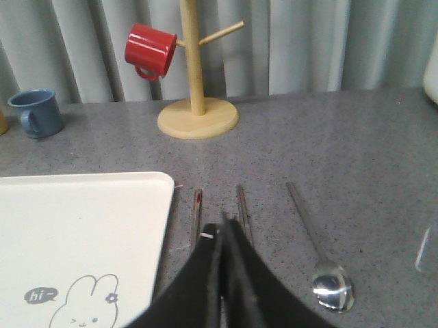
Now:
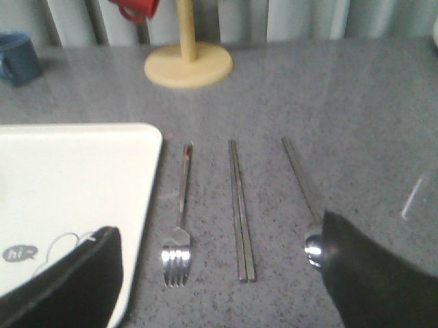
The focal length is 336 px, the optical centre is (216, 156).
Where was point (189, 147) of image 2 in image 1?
[200, 193]
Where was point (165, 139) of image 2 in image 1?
[176, 186]
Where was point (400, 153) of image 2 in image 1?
[399, 196]
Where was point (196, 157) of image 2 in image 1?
[206, 202]
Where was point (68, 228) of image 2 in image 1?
[86, 271]
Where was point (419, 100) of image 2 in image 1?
[415, 146]
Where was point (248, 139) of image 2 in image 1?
[255, 185]
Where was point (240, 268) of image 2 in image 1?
hidden
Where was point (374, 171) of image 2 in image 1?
[376, 213]
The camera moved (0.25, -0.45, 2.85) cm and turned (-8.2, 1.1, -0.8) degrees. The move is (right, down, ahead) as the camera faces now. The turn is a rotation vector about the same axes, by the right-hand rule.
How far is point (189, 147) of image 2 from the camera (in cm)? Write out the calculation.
Match in image 1: (200, 193)
Lens distortion: small
With the camera's turn undone = (200, 193) rotated by (8.2, -1.1, 0.8) degrees = (193, 145)
Parallax in x = 193 - 189 = 4 px, too small to triangulate
Estimated depth ≈ 41.6 cm
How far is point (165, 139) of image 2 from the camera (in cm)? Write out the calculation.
Match in image 1: (176, 186)
Lens distortion: small
With the camera's turn undone = (176, 186) rotated by (8.2, -1.1, 0.8) degrees = (169, 137)
Parallax in x = 169 - 165 = 4 px, too small to triangulate
Estimated depth ≈ 42.9 cm
